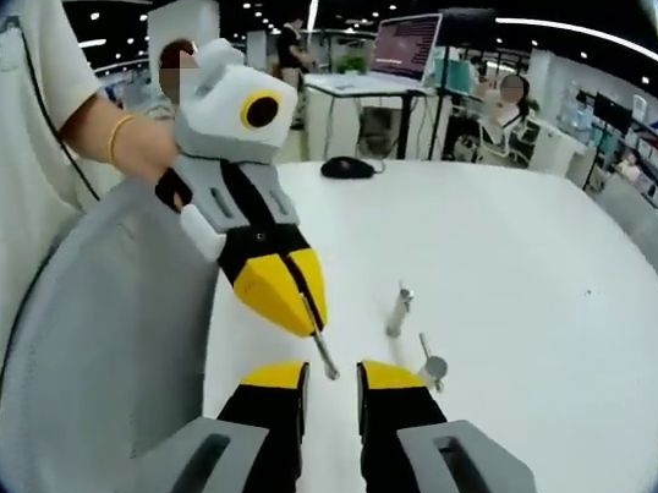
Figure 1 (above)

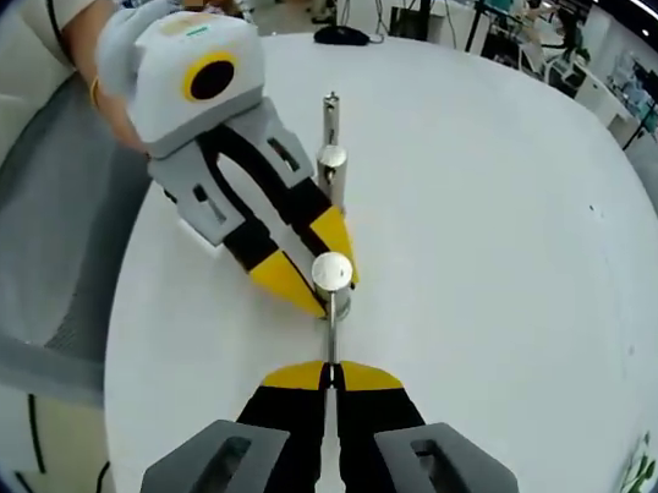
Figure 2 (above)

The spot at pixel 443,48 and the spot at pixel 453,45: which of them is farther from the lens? The spot at pixel 453,45
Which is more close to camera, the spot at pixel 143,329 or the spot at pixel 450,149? The spot at pixel 143,329
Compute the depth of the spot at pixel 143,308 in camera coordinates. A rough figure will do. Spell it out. Seventeen centimetres
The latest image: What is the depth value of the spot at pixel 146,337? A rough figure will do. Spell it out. Sixteen centimetres
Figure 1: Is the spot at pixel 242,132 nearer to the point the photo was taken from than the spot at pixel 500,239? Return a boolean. True
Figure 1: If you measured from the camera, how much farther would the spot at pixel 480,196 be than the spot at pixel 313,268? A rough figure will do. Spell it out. Thirty-four centimetres
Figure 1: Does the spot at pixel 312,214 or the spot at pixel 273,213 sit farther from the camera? The spot at pixel 312,214
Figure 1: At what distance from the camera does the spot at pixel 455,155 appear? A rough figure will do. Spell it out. Two hundred nineteen centimetres
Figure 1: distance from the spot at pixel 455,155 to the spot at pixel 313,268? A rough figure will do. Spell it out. Two hundred fifty-four centimetres
